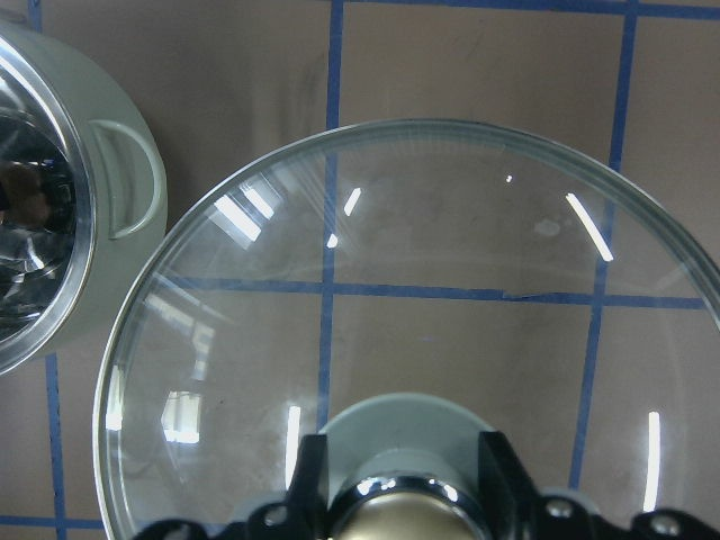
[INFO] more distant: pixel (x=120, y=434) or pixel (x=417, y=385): pixel (x=417, y=385)
